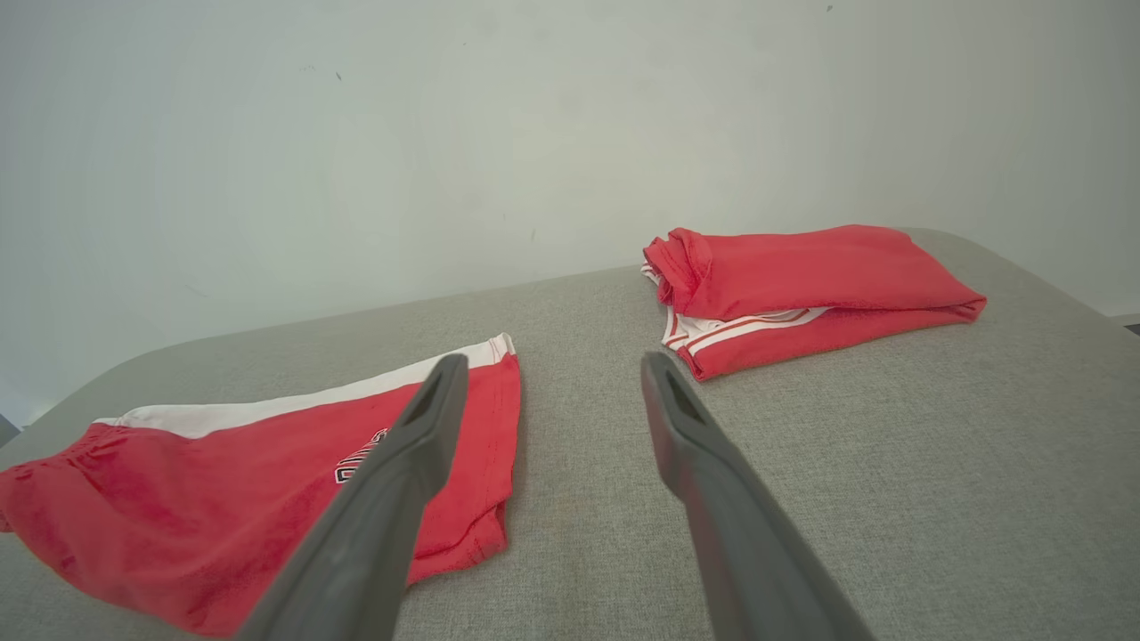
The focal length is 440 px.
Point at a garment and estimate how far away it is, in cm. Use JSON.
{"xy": [773, 296], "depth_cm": 29.1}
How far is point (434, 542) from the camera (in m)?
0.208
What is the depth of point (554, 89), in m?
0.492
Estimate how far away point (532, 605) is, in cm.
19.1
